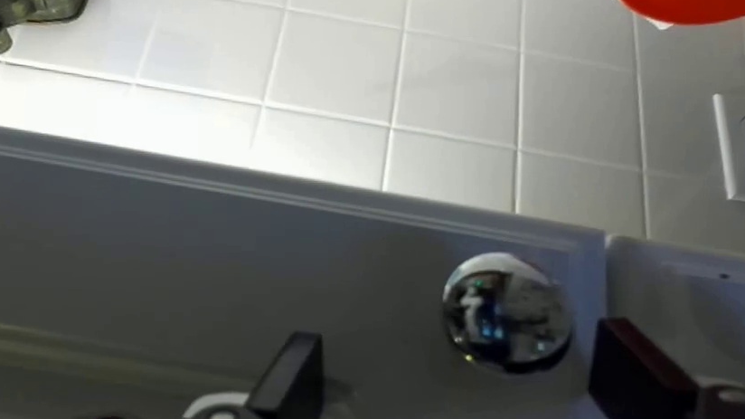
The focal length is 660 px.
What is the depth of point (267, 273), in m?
0.174
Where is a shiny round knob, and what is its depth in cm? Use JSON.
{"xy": [506, 311], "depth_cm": 16.3}
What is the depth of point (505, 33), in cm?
64.5
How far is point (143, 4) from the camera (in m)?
0.626
